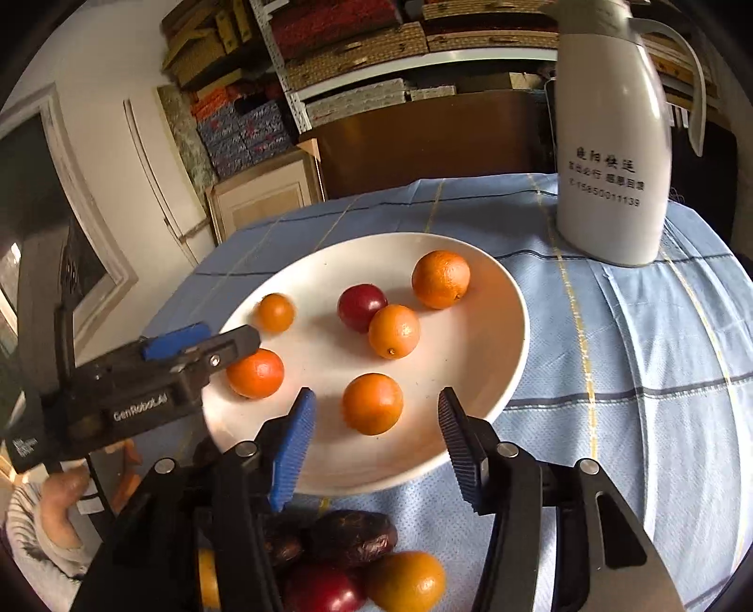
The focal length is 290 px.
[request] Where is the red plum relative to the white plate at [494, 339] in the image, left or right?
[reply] Left.
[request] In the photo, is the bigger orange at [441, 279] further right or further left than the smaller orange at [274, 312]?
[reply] Right.
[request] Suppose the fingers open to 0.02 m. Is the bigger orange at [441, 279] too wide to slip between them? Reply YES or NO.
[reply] YES.
